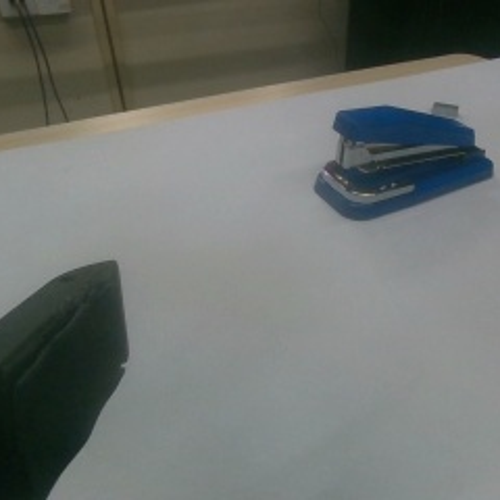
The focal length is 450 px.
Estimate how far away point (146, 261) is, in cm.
26.2
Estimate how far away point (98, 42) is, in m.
1.341
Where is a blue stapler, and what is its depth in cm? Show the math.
Position in the image: (411, 157)
Edge pixels: (404, 109), (404, 207)
Size in the image = 207 − 109 = 98 px
Real size ≈ 6.5 cm
Depth = focal length × real size ÷ size in the image = 450 × 6.5 ÷ 98 = 29.8 cm
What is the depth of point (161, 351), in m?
0.211
